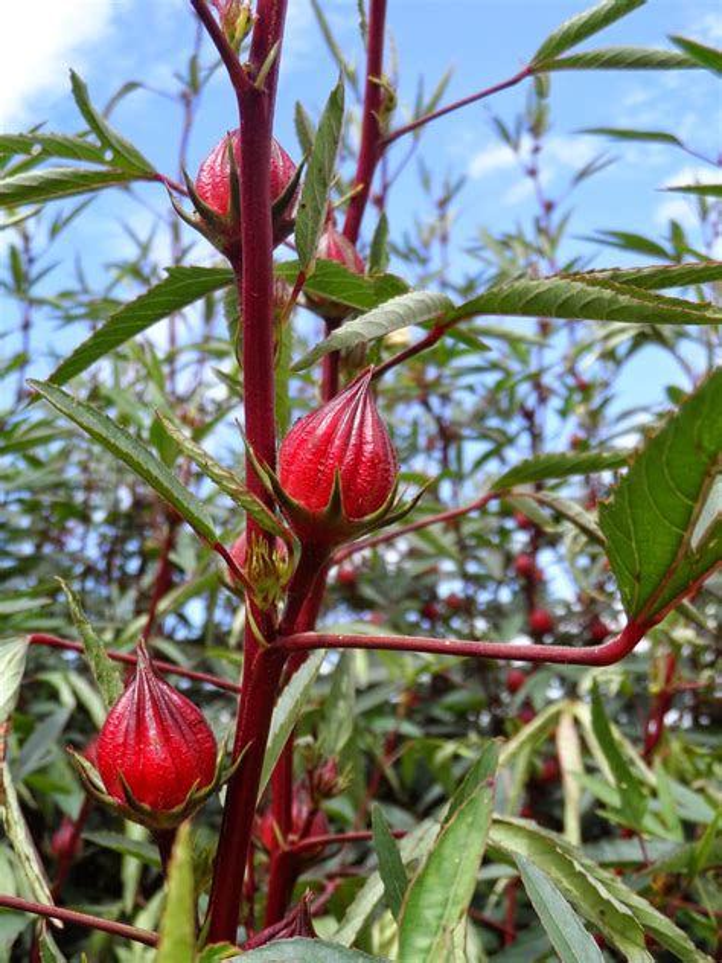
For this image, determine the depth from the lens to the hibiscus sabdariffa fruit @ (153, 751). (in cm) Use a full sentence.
The hibiscus sabdariffa fruit @ (153, 751) is at a depth of 39.4cm.

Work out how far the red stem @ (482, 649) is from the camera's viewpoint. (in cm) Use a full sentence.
The estimated depth of the red stem @ (482, 649) from the camera is 37.3cm.

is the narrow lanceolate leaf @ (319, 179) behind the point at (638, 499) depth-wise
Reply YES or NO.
YES.

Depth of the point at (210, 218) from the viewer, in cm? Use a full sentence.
Relative to the camera, the point at (210, 218) sits at a depth of 42.1cm.

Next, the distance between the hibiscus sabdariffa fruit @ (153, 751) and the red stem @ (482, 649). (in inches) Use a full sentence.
Taking depth into account, the hibiscus sabdariffa fruit @ (153, 751) and the red stem @ (482, 649) are 3.6in apart.

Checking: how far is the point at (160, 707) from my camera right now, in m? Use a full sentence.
The point at (160, 707) sits 0.401m from the camera.

